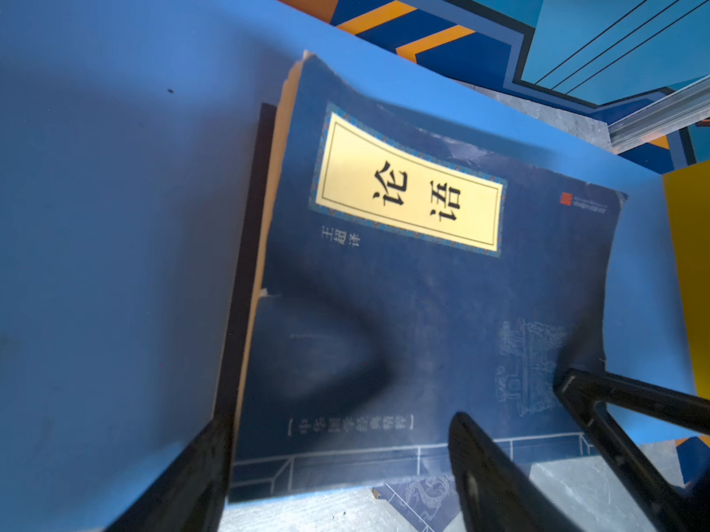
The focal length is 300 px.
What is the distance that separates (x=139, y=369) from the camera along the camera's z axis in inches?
3.88

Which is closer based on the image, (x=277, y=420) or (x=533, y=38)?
(x=277, y=420)

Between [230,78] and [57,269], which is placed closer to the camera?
[57,269]

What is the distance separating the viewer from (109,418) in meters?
0.09

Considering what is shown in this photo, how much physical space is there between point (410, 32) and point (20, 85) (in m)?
0.36

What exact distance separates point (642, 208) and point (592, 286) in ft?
0.52

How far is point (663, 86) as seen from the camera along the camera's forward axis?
19.23 inches

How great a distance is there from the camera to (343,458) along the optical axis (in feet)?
0.33

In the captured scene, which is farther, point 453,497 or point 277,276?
point 453,497

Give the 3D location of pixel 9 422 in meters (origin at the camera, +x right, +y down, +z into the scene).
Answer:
(-0.101, 0.043, 0.084)

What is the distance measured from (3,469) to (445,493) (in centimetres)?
30.3

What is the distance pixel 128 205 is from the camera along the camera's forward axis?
0.338ft

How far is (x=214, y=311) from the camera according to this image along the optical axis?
4.36 inches

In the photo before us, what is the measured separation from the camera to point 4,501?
81mm

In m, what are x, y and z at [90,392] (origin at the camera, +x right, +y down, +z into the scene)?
(-0.085, 0.038, 0.092)

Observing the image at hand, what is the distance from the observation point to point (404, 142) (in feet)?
0.39

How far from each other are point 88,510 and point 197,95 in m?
0.14

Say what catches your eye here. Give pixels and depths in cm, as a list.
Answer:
- navy book (388, 322): 11.2 cm
